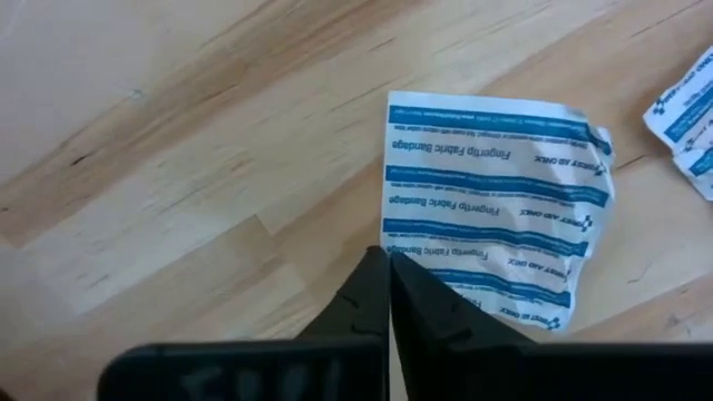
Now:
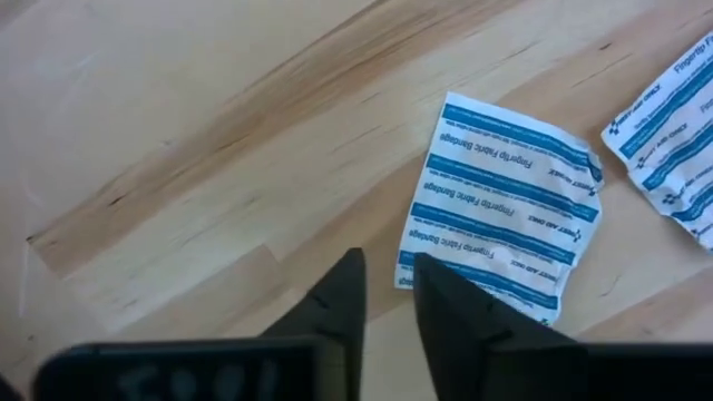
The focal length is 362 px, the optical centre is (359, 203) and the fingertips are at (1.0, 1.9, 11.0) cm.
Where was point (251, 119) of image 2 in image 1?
[236, 66]
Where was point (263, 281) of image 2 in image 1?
[253, 257]
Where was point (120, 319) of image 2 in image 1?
[90, 297]
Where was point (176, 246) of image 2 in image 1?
[152, 216]
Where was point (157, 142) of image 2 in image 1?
[125, 89]
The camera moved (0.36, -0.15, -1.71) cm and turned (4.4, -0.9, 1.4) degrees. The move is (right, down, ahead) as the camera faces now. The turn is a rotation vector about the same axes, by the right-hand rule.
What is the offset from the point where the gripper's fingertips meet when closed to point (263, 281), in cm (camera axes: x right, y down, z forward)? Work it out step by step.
Match in image 1: (253, 257)
Lens distortion: small
With the camera's turn undone = (253, 257) rotated by (-4.4, 0.9, -1.4) degrees = (259, 288)
Parallax in y = 288 - 281 = 7 px, too small to triangulate
Estimated depth ≈ 12.3 cm
Right of the camera = (x - centre x) × depth / focal length = (263 - 359) × 12.3 / 362 = -3.3 cm
Down from the camera = (y - centre y) × depth / focal length = (281 - 203) × 12.3 / 362 = 2.7 cm
Offset = (right, down, depth) - fingertips = (-3.3, 2.7, 12.3) - (1.0, 1.9, 11.0) = (-4.3, 0.8, 1.3) cm
Would the fingertips close on that exact spot? maybe
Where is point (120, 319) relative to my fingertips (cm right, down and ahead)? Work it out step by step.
Match in image 1: (90, 297)
Lens distortion: small
With the camera's turn undone = (90, 297) rotated by (-4.4, 0.9, -1.4) degrees = (95, 333)
Parallax in x = 95 - 120 = -25 px
Pixels from centre = 95 - 359 = -264 px
Depth = (focal length × move right - pixels from centre × move ahead) / parallax = (362 × 0.36 - (-264) × (-1.71)) / (-25) = (130.32 - 451.44) / (-25) = -321.12 / (-25) = 12.8 cm
Right of the camera = (x - centre x) × depth / focal length = (120 - 359) × 12.8 / 362 = -8.5 cm
Down from the camera = (y - centre y) × depth / focal length = (319 - 203) × 12.8 / 362 = 4.1 cm
Offset = (right, down, depth) - fingertips = (-8.5, 4.1, 12.8) - (1.0, 1.9, 11.0) = (-9.5, 2.2, 1.8) cm
Would the fingertips close on that exact spot? no
